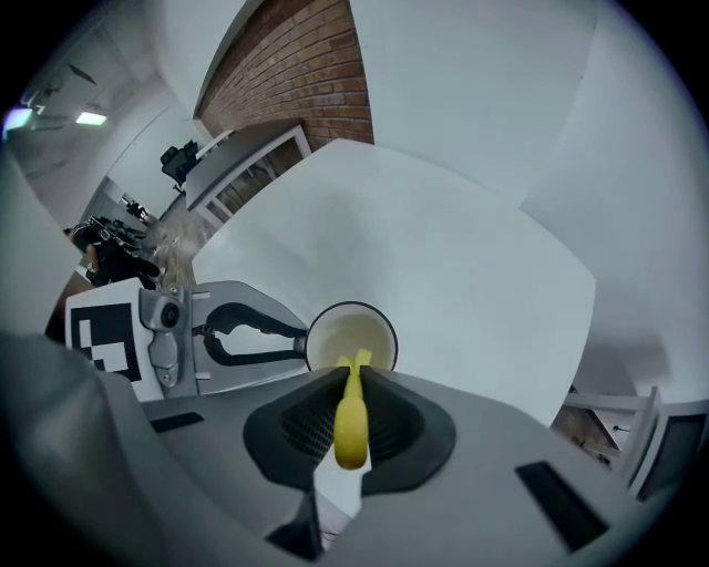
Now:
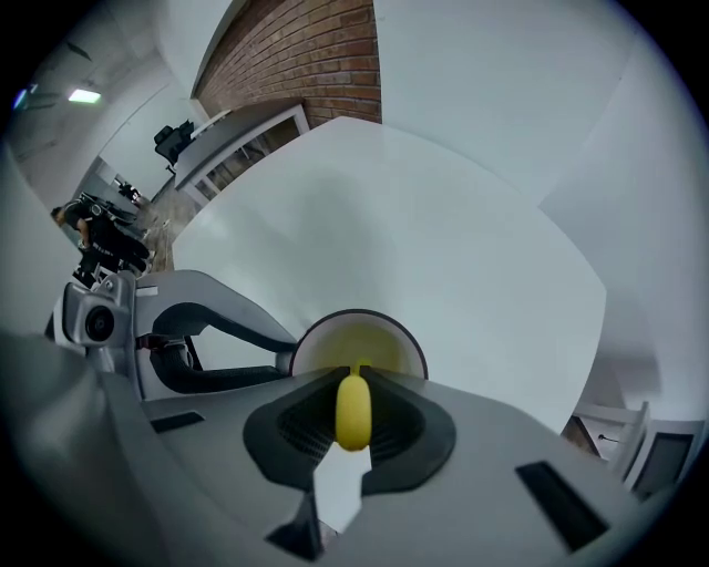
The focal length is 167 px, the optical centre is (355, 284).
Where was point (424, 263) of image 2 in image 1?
[416, 267]
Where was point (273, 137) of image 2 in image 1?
[276, 157]
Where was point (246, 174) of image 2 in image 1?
[257, 196]
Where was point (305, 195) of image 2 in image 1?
[312, 215]
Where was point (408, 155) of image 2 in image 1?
[400, 172]
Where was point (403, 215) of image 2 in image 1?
[397, 228]
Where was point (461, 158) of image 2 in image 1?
[448, 170]
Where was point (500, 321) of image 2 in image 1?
[486, 314]
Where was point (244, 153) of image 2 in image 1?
[249, 173]
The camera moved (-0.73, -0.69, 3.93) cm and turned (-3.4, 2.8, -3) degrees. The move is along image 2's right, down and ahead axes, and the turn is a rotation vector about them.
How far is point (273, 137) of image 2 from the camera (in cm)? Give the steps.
In image 1: (276, 157)
Lens distortion: too large to triangulate
Depth by eye ≈ 113.8 cm
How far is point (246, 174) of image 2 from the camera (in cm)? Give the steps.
In image 1: (257, 196)
Lens distortion: too large to triangulate
Depth by eye ≈ 32.2 cm
